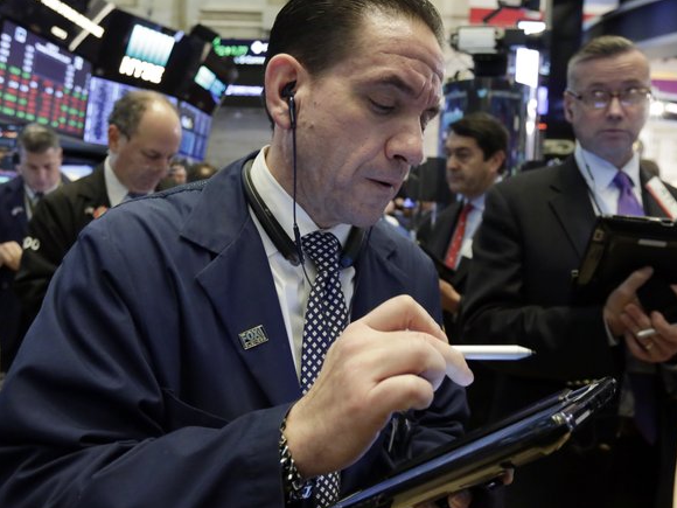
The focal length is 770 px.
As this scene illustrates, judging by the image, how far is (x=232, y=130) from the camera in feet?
42.9

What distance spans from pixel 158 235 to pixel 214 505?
411mm

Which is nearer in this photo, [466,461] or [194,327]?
[466,461]

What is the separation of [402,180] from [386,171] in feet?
0.11

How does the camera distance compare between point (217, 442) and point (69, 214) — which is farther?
point (69, 214)

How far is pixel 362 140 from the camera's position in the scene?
1126 mm

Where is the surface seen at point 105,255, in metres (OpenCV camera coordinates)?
(-0.31, 0.00, 1.02)

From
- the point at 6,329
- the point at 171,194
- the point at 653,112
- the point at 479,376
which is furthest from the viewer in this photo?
the point at 653,112

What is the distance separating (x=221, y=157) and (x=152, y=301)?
40.3ft

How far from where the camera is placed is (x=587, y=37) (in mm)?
5937

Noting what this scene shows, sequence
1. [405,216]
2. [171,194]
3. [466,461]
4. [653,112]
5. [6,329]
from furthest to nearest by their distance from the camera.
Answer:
[653,112] > [405,216] > [6,329] > [171,194] > [466,461]

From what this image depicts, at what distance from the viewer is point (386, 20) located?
1142mm

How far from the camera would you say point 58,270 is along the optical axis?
3.53 ft

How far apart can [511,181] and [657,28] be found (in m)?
3.51

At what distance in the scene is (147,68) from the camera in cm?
756

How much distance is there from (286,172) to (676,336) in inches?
50.1

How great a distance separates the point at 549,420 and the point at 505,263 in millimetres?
1524

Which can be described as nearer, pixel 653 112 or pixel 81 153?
pixel 81 153

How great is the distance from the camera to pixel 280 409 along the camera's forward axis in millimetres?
882

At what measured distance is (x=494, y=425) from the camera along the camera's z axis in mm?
850

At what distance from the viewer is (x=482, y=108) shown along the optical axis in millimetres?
5218

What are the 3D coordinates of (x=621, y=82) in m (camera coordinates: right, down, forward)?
(0.82, -0.50, 2.29)

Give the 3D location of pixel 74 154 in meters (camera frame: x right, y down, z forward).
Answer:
(-2.97, -1.12, 8.49)
